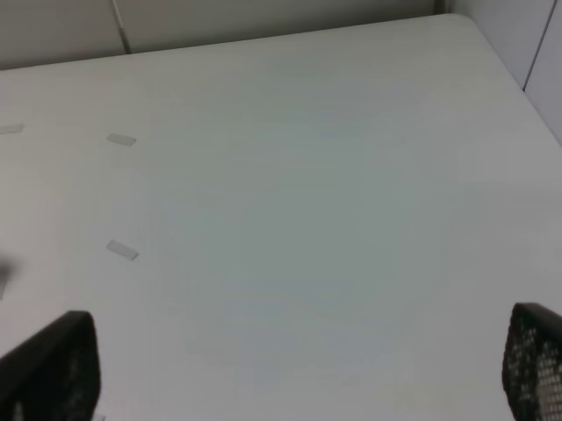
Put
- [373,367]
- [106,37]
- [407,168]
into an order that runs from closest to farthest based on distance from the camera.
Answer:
1. [373,367]
2. [407,168]
3. [106,37]

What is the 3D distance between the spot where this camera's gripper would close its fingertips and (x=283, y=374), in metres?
0.28

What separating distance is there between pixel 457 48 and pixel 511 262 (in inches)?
12.00

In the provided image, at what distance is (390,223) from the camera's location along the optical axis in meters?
0.46

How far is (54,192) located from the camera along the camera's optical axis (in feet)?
1.75

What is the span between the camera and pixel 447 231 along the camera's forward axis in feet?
1.48

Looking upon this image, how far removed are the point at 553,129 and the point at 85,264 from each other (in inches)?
18.06

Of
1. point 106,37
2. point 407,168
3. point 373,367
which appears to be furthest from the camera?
point 106,37

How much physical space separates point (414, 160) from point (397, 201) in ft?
0.18

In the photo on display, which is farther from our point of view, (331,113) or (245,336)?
(331,113)

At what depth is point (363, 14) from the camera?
2.297 feet

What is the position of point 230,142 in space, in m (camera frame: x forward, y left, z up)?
(0.555, 0.051, 0.075)

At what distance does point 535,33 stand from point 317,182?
0.869 feet

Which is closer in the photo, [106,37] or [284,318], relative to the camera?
[284,318]

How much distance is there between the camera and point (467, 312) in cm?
40.1

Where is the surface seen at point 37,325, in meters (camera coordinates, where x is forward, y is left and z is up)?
(0.431, 0.195, -0.090)

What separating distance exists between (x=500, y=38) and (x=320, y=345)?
421 millimetres

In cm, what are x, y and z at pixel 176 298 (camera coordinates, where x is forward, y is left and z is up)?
(43.5, 8.4, -7.0)

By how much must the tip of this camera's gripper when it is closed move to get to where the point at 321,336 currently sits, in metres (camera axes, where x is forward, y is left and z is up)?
(0.280, -0.028, -0.062)

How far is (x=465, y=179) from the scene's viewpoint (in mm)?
489

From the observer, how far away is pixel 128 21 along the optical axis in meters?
0.68

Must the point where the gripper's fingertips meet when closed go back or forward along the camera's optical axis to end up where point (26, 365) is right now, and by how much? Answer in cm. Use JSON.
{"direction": "back", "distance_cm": 2.6}

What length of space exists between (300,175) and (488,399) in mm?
254

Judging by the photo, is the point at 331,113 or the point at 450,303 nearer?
the point at 450,303

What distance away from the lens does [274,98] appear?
0.60m

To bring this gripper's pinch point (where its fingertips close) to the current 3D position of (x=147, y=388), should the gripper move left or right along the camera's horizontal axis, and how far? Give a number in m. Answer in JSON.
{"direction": "left", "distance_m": 0.100}

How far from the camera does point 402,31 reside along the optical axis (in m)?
0.66
